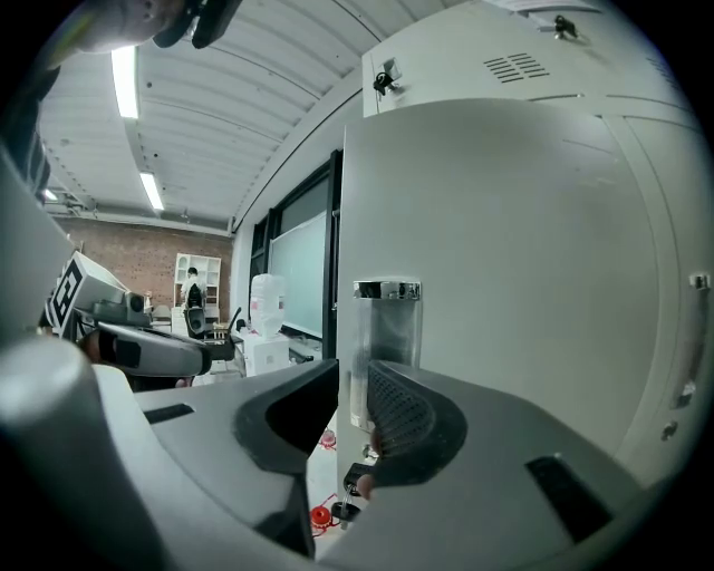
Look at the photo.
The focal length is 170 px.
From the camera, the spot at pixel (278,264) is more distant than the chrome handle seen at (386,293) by 2274 mm.
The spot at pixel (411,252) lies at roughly 113 mm from the camera.
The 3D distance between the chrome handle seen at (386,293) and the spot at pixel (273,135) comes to 2330 mm.
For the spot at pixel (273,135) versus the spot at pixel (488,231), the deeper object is the spot at pixel (273,135).
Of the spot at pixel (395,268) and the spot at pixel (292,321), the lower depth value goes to the spot at pixel (395,268).
